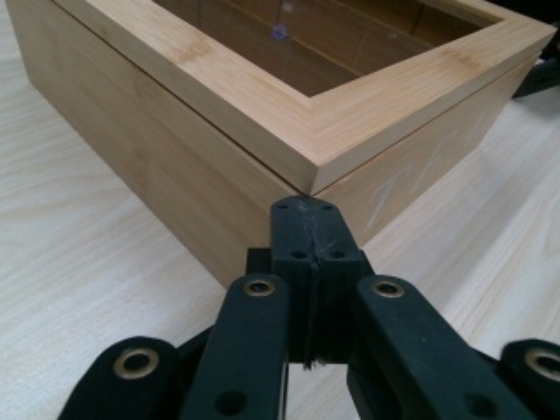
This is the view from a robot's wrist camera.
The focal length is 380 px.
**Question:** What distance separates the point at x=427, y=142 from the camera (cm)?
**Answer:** 17.1 centimetres.

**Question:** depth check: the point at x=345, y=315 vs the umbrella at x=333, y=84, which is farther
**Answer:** Not found.

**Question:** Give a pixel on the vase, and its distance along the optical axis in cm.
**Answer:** Vase not found.

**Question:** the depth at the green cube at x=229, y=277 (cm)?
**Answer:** No green cube in this image.

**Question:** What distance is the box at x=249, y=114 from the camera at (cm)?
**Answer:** 11.1 centimetres.

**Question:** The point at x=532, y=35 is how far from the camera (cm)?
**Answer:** 21.4 centimetres.

